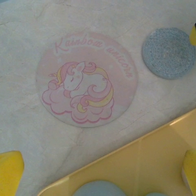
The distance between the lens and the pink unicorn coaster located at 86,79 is 29 centimetres.
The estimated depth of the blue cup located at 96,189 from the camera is 23 centimetres.
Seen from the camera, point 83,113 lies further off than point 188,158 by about 19 centimetres.
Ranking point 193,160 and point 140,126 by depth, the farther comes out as point 140,126.
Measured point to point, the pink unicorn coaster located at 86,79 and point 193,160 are 23 centimetres apart.
